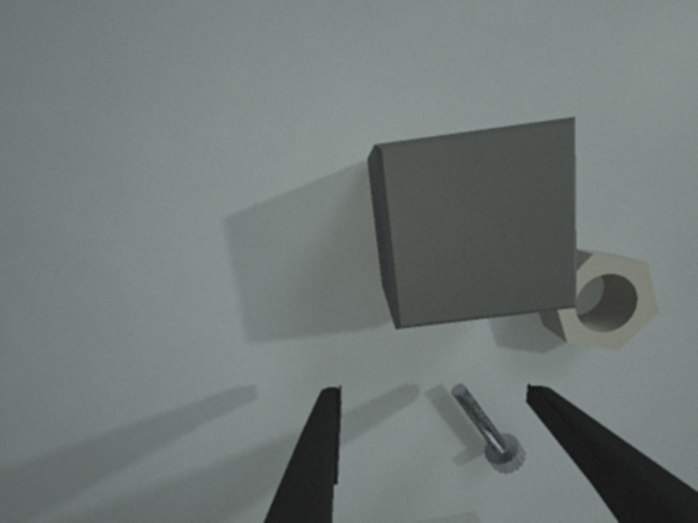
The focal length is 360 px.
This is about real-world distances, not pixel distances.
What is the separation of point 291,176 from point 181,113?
3.5 cm

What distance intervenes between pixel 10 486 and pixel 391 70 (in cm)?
18.9

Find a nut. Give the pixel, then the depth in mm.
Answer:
(615, 303), 107 mm

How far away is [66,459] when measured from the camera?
0.413ft

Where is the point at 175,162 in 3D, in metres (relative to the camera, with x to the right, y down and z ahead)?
(-0.051, -0.029, 0.106)

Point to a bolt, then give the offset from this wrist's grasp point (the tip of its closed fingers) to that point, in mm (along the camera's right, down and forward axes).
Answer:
(501,448), offset (26, 25, 22)

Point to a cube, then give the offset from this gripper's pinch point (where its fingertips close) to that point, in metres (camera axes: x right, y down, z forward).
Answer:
[476, 222], offset (0.003, -0.041, -0.022)

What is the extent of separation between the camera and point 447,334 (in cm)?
11.6

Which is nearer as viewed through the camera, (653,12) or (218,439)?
(653,12)

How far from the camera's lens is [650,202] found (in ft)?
0.351

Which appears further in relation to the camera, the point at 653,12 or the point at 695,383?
the point at 695,383

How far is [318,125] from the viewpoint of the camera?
0.104 metres

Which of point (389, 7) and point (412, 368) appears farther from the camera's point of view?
point (412, 368)

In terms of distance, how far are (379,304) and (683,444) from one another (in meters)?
0.114

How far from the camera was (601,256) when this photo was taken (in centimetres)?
9.7

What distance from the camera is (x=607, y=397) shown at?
4.71 inches

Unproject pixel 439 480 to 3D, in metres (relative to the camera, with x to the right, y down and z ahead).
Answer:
(0.031, 0.076, 0.126)

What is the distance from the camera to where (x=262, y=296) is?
0.114 metres

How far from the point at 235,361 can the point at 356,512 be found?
0.230ft

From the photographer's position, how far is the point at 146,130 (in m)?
0.104
